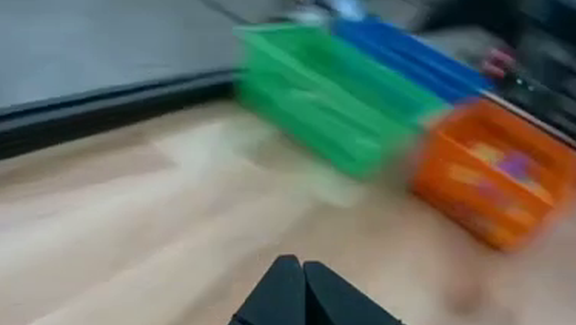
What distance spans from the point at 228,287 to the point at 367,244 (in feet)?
0.365

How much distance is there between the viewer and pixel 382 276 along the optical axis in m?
0.301

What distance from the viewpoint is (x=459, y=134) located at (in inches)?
18.58

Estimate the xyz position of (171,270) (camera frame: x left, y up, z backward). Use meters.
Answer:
(0.058, -0.053, -0.242)

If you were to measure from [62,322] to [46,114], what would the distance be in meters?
0.132

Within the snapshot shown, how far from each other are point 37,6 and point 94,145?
2.431m

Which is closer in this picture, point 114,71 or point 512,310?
point 512,310

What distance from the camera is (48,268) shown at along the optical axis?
0.706 ft

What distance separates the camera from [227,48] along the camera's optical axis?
2756mm

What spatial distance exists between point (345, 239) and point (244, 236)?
7.1 cm

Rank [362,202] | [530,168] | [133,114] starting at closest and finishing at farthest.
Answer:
[133,114] → [362,202] → [530,168]

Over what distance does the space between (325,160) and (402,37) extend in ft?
0.831

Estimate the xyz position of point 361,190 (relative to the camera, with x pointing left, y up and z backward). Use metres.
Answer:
(-0.054, -0.021, -0.377)

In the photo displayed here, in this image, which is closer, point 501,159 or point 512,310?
point 512,310

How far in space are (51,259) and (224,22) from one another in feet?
9.828

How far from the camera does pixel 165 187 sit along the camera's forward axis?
11.52 inches

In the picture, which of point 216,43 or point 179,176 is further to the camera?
point 216,43

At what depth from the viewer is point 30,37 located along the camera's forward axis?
6.838ft

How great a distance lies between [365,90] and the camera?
46.1 centimetres

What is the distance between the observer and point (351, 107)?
0.359 meters

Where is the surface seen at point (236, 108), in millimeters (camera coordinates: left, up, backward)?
(42, 43, -407)

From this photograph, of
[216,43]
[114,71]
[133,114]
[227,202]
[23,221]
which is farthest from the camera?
[216,43]

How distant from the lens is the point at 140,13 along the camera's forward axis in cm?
273.3
